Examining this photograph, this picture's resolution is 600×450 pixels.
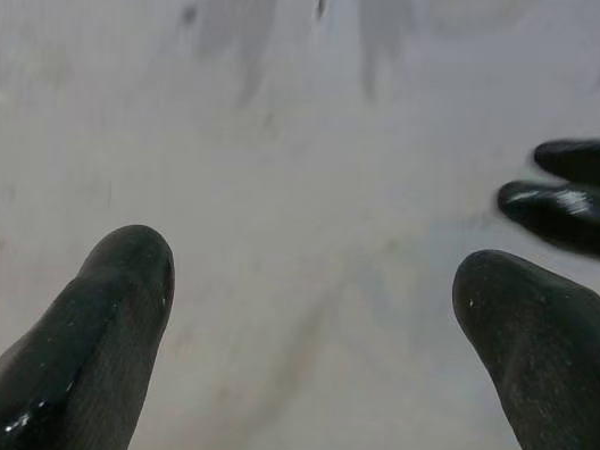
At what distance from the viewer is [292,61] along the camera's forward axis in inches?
11.97

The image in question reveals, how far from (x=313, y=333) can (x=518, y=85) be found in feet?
0.919

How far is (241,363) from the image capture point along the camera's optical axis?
47.5cm

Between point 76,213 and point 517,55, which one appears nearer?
point 517,55

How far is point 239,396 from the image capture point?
505 millimetres

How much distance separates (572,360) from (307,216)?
0.312 m

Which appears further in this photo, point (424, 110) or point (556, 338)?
point (424, 110)

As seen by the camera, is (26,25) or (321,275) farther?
(321,275)

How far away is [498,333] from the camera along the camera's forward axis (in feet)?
0.286

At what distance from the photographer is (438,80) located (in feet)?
1.032

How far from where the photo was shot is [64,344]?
6.2 centimetres

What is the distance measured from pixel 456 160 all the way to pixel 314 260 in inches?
5.60

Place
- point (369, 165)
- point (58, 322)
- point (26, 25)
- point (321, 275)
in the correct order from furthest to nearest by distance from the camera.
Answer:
point (321, 275), point (369, 165), point (26, 25), point (58, 322)

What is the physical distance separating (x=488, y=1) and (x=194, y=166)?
22.4 cm

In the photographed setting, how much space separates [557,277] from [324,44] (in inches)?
9.87

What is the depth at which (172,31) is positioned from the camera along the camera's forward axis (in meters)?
0.290

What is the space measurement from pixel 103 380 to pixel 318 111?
282 mm

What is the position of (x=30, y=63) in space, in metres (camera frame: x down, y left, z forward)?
(-0.106, 0.176, 0.296)

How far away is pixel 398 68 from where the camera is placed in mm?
309

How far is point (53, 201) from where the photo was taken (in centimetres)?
35.8

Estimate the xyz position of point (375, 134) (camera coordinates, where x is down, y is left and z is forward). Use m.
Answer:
(-0.065, -0.055, 0.336)

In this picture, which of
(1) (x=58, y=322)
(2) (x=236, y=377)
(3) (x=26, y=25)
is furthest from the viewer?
(2) (x=236, y=377)

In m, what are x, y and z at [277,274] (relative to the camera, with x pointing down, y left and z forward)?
(0.045, 0.020, 0.410)
